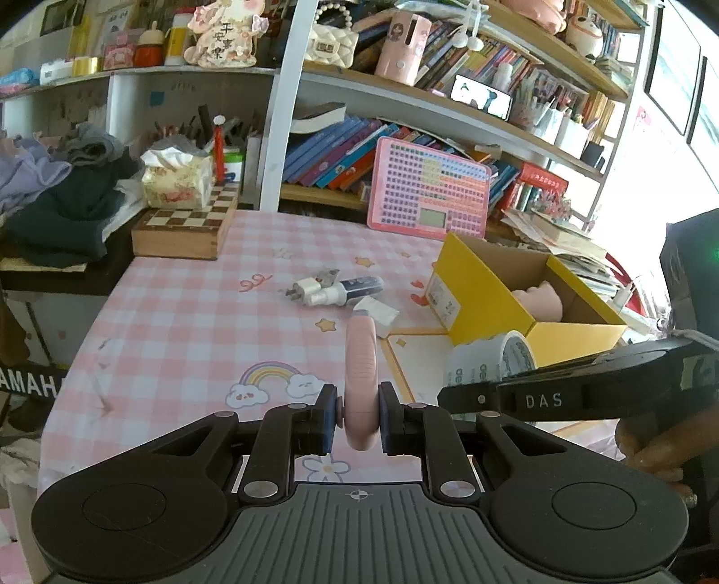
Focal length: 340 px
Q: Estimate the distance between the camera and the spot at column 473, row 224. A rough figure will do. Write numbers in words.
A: eight hundred seven millimetres
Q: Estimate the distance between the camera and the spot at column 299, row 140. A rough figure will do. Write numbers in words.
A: seven hundred four millimetres
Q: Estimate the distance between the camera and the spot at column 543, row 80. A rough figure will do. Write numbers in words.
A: six hundred forty millimetres
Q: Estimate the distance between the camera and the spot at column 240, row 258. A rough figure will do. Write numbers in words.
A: five hundred eight millimetres
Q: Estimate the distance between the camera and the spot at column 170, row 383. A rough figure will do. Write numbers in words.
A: two hundred ninety millimetres
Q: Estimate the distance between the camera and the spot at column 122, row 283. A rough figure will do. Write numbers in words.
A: three hundred eighty-six millimetres
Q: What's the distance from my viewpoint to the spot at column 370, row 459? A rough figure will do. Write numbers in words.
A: two hundred eighty-four millimetres
